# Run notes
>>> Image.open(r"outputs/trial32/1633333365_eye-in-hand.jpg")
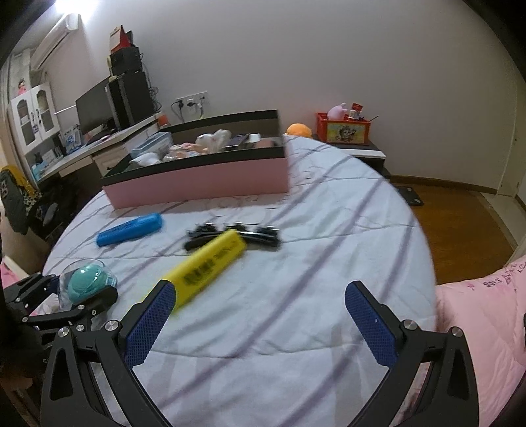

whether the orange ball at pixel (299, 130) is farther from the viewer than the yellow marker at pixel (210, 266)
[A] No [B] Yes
B

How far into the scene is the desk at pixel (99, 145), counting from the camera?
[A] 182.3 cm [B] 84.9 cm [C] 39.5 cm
B

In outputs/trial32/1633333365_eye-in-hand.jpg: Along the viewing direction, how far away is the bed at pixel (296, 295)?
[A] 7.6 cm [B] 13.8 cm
B

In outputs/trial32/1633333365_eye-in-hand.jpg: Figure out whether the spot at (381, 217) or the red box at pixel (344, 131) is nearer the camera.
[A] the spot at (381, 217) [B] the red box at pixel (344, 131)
A

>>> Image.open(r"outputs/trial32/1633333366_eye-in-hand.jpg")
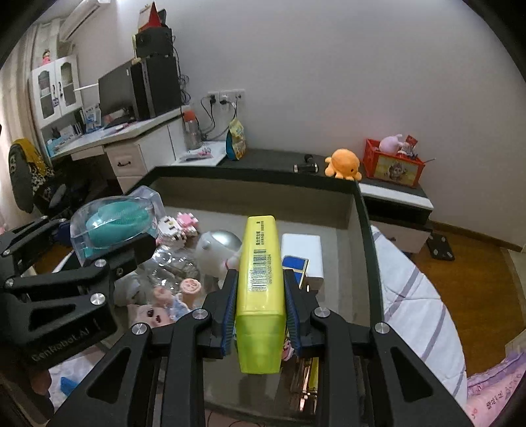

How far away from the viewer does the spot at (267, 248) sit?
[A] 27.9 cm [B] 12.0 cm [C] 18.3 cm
B

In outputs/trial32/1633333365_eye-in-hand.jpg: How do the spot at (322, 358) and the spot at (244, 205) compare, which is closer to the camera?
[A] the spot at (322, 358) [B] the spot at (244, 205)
A

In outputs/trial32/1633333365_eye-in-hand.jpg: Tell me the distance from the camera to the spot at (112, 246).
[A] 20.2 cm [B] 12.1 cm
A

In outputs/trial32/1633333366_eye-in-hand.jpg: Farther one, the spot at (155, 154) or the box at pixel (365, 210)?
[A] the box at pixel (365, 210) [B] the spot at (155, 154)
B

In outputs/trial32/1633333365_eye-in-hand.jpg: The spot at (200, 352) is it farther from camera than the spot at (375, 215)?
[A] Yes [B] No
B

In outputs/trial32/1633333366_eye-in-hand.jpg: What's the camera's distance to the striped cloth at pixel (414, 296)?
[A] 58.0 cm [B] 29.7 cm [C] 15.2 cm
C

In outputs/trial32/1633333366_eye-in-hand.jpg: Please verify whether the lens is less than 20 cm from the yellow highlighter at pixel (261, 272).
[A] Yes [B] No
A

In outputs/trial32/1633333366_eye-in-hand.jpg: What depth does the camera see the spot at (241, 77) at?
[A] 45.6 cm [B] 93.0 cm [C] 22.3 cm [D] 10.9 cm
B

